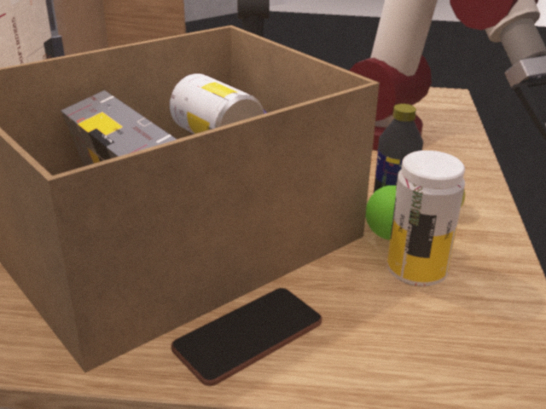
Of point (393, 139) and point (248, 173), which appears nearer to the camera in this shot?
point (248, 173)

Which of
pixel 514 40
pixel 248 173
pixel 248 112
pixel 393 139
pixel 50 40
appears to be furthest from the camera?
pixel 50 40

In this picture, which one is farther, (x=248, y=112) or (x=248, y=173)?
(x=248, y=112)

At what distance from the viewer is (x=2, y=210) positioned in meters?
0.704

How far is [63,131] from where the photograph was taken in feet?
2.793

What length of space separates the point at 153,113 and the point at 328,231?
1.030 ft

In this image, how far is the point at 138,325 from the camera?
0.671 meters

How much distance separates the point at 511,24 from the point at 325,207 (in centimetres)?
42.9

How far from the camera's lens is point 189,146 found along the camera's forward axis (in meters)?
0.617

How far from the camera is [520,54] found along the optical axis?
3.063ft

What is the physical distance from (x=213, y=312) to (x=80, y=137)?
276mm

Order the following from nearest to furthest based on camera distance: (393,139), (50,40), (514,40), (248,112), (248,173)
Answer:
(248,173) < (248,112) < (393,139) < (514,40) < (50,40)

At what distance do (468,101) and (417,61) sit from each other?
0.306m

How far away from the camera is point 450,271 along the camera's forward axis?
0.802m

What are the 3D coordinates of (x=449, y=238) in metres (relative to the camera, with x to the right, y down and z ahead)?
(0.206, 0.040, 0.740)

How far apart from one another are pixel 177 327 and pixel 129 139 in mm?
219

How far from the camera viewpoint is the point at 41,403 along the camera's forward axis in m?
0.640

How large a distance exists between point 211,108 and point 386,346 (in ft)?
1.111

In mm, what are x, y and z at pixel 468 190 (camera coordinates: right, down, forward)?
(305, -22, 983)

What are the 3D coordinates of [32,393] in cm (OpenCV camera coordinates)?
(-23.3, 18.4, 63.4)

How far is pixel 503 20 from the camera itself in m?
0.935

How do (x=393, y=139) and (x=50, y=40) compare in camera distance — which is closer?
(x=393, y=139)

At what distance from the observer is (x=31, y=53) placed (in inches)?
53.17
